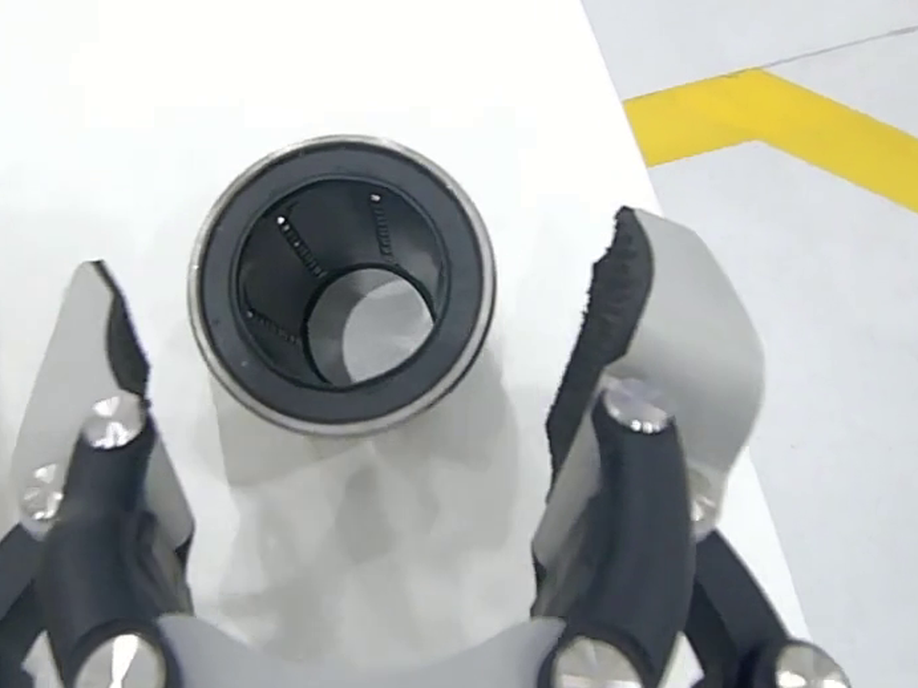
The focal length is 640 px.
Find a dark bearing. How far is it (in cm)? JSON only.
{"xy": [282, 268], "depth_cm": 13.1}
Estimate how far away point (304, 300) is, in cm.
15.7
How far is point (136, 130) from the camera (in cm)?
19.1
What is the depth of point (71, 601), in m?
0.07
